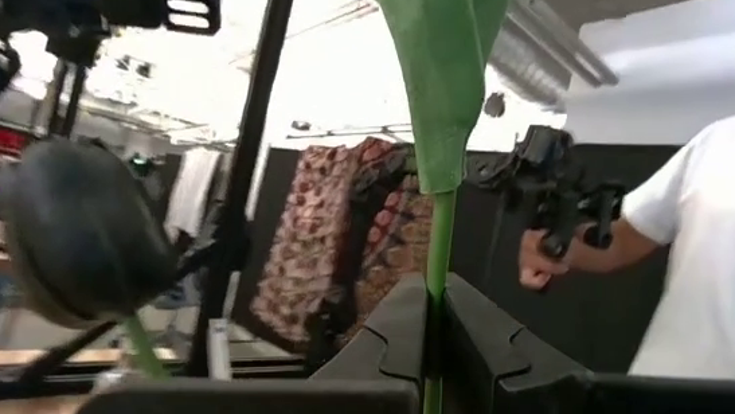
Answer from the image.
Less than 200 cm between the lens and the spot at pixel x=281, y=167? Return JSON. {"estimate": false}
Compute the depth of the spot at pixel x=599, y=89 in camera coordinates. (Unit: centimetres) A rough figure will do. Return JSON. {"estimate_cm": 322}
Tell me how far it is between the spot at pixel x=249, y=7 and the dark bud at x=83, y=230. (Unit: centimetres) A rough figure will do. Return JSON. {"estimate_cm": 441}
